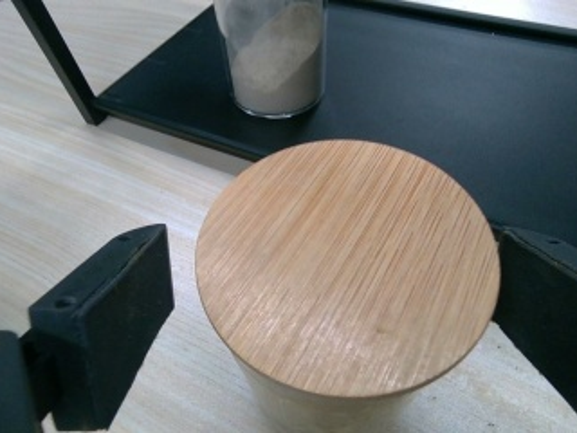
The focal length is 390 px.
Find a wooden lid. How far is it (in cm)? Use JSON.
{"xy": [348, 257], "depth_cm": 8.8}
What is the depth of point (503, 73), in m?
0.319
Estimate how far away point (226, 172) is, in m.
0.269
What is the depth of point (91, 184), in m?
0.263
